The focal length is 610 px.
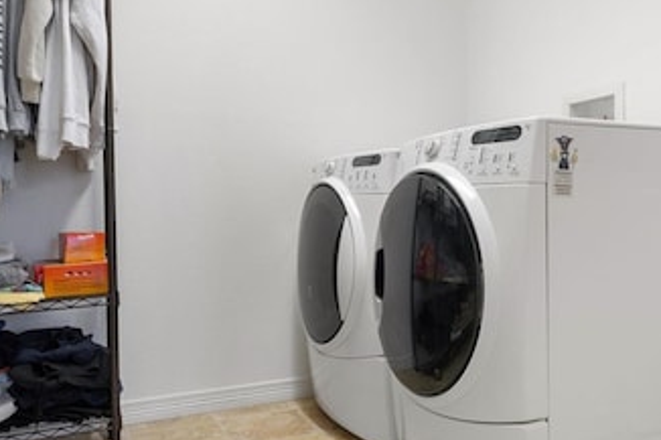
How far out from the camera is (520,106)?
8.20 feet

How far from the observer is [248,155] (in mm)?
2498

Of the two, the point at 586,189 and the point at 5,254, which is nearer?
the point at 586,189

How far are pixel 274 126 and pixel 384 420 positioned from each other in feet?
4.11

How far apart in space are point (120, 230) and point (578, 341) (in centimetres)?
167

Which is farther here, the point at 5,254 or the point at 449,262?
the point at 5,254

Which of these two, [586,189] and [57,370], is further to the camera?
[57,370]

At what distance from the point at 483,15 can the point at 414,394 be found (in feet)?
6.19

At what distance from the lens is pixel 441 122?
284 cm

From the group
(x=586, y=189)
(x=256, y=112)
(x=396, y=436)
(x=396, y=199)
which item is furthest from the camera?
(x=256, y=112)

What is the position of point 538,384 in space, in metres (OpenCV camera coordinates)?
(0.44, 0.35, 1.26)

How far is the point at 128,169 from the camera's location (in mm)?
2332

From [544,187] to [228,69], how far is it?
1583 mm

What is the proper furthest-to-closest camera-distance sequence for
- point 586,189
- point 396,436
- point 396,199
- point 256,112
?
1. point 256,112
2. point 396,436
3. point 396,199
4. point 586,189

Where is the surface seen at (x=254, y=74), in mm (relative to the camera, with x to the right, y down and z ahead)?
(-299, -594, 2509)

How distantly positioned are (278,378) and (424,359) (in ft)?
3.79

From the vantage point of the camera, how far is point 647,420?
4.43ft

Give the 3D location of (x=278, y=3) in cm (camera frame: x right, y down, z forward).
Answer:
(-20, -90, 255)

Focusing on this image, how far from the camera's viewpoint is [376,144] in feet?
8.90

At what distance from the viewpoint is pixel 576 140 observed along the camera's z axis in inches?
50.0

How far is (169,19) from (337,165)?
868 mm

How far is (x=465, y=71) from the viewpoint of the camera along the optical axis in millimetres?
2894

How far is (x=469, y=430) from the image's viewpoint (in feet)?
4.59
